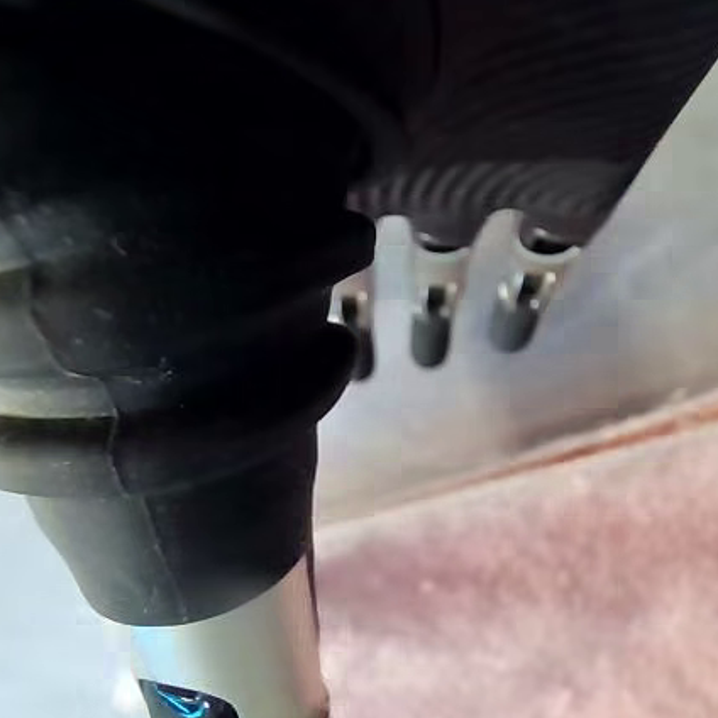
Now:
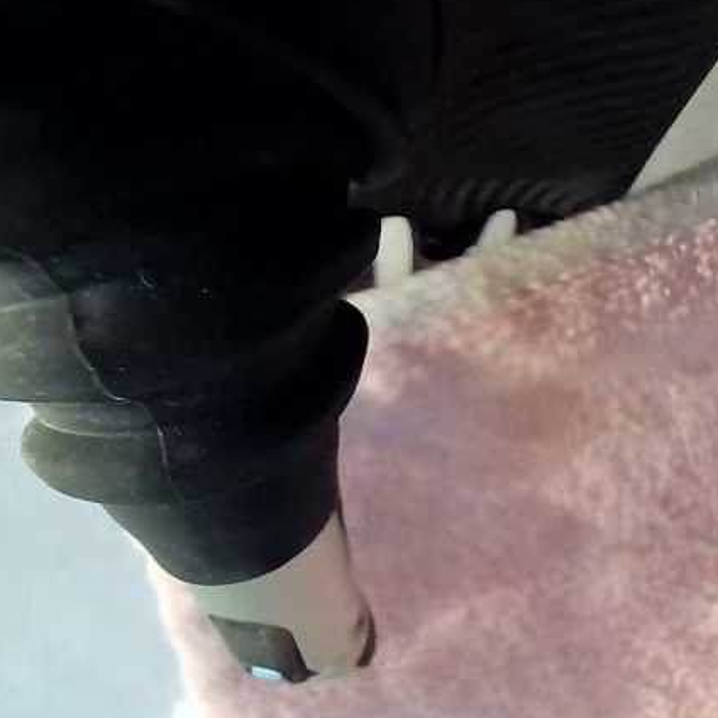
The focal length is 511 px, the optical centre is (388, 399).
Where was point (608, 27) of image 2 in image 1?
on the gripper
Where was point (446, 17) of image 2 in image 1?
on the gripper
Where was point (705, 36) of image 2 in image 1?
on the gripper
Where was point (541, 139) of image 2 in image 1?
on the gripper
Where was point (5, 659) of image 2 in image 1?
out of view
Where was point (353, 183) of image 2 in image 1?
on the gripper
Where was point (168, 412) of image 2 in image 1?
on the gripper
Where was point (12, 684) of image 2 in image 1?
out of view
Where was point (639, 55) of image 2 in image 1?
on the gripper
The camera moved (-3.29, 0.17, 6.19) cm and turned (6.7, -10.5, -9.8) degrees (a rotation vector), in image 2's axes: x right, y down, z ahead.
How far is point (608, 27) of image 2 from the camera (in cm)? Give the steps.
Match in image 1: it moves with the camera, so can't triangulate
Depth by eye ≈ 9.2 cm
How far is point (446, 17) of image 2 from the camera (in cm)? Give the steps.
Match in image 1: it moves with the camera, so can't triangulate
Depth by eye ≈ 7.6 cm
